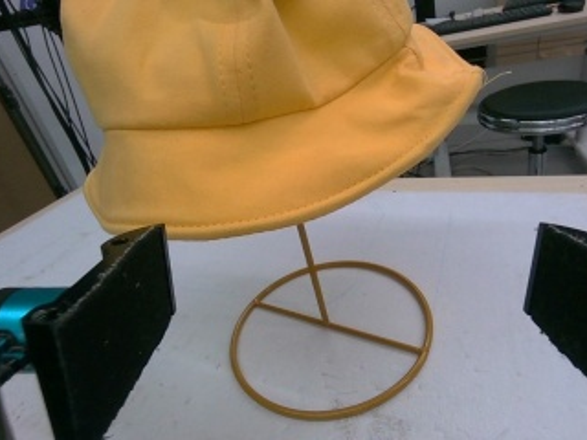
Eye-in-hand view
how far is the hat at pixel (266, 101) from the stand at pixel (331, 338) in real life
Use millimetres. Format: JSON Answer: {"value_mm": 204}
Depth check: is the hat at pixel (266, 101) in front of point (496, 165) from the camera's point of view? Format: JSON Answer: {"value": true}
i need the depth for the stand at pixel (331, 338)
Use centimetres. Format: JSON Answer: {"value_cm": 30.4}
